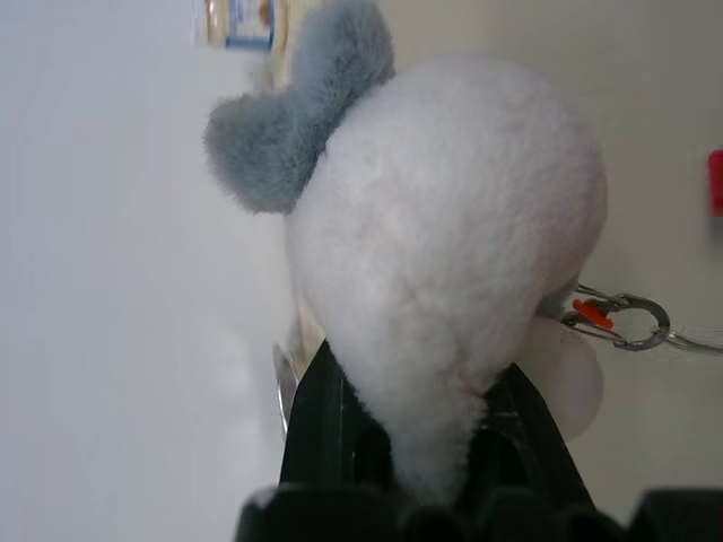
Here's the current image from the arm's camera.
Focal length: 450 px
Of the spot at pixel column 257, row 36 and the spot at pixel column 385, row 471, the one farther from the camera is the spot at pixel column 257, row 36.
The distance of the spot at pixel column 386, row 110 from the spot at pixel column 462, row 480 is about 5.4 cm.
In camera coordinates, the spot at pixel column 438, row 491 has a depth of 6.2 cm.
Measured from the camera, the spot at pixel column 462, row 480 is 6.2 cm away.
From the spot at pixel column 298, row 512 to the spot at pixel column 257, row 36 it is 54.7 cm.
